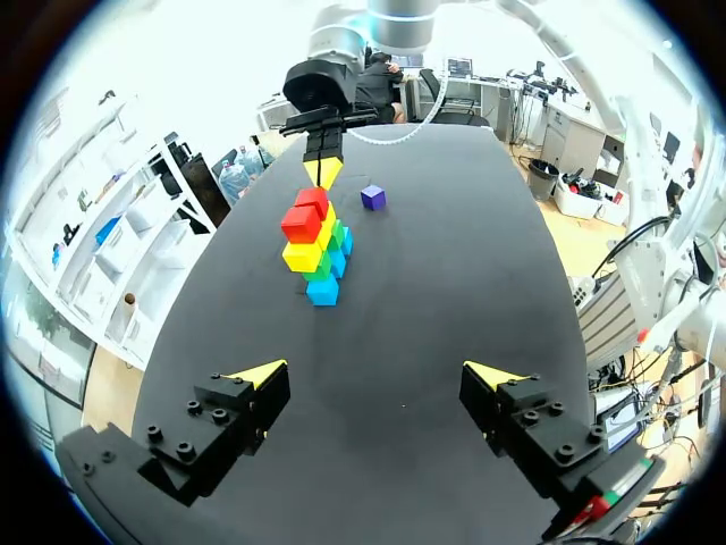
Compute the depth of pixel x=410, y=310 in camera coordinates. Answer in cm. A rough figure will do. 28
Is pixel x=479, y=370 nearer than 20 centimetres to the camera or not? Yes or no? Yes.
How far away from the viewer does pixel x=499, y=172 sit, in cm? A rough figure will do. 45
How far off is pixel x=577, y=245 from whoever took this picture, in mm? 1208
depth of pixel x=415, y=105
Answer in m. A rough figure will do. 1.97
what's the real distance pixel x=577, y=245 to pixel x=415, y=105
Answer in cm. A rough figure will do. 200
